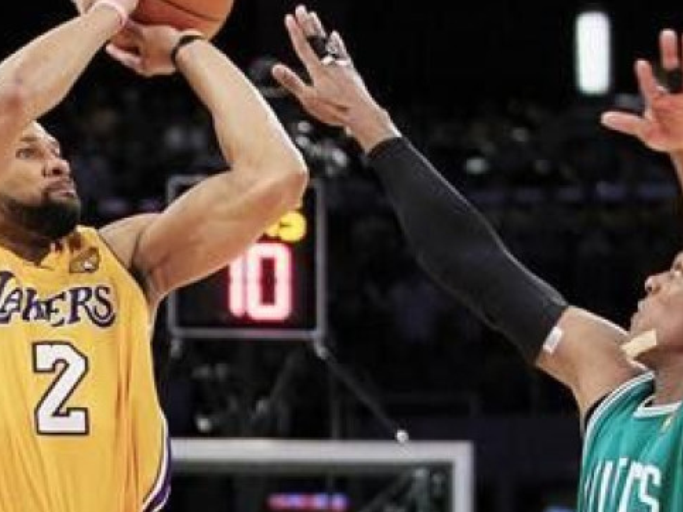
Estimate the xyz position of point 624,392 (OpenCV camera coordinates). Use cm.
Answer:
(54, 26, 748)

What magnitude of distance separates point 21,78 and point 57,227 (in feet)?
1.42

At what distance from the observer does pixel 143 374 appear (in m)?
7.79

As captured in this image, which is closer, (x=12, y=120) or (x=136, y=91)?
(x=12, y=120)

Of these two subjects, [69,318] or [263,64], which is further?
[263,64]

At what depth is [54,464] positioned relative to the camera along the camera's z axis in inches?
296

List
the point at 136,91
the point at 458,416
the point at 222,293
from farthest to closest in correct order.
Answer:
the point at 136,91, the point at 458,416, the point at 222,293

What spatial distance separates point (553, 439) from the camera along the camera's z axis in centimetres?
2405

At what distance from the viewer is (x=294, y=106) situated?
1706 cm

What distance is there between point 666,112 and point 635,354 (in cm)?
124

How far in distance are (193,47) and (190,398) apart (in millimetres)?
12417

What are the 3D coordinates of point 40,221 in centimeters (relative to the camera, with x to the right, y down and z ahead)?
(-61, -7, 795)

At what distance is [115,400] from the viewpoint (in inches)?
303

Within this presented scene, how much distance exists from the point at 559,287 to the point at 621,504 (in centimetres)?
1677

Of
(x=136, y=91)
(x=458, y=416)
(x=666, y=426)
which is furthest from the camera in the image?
(x=136, y=91)

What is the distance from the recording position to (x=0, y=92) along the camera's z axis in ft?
24.9

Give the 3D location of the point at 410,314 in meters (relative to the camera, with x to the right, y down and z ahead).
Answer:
(0.42, 0.35, 23.52)

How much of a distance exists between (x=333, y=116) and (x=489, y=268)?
537mm

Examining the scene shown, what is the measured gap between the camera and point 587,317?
7.87m

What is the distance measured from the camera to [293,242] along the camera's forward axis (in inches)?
611

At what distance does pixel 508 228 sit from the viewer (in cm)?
2375

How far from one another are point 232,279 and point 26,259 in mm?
7582

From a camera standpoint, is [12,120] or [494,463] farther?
[494,463]
